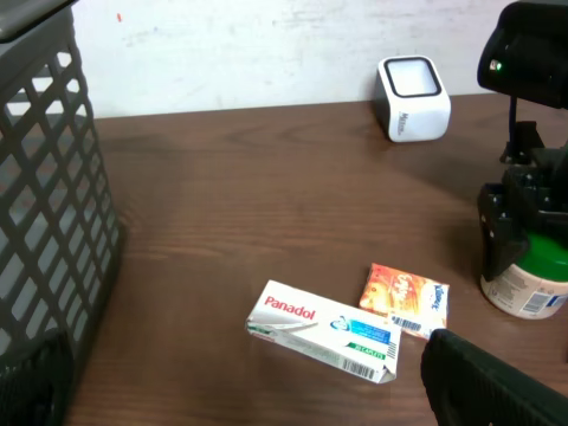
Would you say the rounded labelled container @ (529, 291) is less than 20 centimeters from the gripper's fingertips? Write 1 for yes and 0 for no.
0
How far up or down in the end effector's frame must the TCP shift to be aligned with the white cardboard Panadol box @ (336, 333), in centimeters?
Go 16.6 centimeters down.
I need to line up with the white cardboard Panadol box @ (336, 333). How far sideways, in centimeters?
7.8 centimeters to the right, approximately.
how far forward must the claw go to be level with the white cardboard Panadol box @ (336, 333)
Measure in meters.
Approximately 0.181 meters.
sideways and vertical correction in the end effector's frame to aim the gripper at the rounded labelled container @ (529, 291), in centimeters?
It's 24.0 centimeters to the right and 12.9 centimeters down in the gripper's frame.
